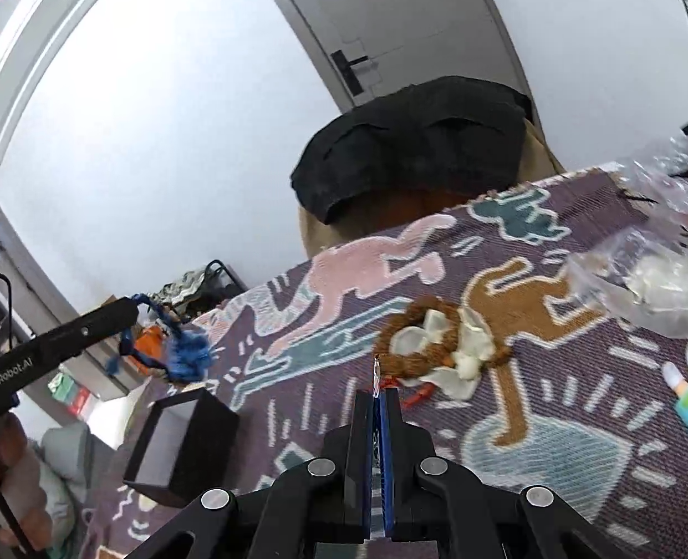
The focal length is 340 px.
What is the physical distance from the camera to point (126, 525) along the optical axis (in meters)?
0.282

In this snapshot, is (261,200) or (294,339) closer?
(294,339)

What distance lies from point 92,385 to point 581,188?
3691 mm

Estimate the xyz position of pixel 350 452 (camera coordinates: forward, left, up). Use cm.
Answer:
(8.4, -0.1, -4.7)

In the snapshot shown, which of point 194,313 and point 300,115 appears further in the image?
point 194,313

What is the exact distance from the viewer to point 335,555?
177mm

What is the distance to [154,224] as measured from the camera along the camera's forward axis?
1.855 metres

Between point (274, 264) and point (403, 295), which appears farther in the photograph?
point (274, 264)

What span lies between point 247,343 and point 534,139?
590 mm

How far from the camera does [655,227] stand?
0.624 feet

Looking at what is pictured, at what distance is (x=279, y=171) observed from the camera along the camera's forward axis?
166.4 cm

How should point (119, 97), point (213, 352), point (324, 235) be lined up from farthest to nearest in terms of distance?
point (119, 97)
point (324, 235)
point (213, 352)

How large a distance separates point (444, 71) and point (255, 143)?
3.162 feet

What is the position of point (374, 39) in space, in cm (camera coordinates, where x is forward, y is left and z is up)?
(125.6, -10.8, 108.4)

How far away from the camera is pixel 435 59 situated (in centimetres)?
128.2

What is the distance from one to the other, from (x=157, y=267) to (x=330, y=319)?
2048 mm

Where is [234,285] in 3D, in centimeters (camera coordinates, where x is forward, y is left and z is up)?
(201.0, 66.5, -2.7)

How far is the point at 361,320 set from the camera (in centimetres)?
37.1

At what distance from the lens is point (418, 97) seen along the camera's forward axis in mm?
594

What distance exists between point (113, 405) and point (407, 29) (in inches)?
140.33

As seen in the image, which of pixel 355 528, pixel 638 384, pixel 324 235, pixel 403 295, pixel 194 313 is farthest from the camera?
pixel 194 313

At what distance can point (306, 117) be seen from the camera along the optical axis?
4.923 feet

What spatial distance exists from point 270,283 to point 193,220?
1.568 metres
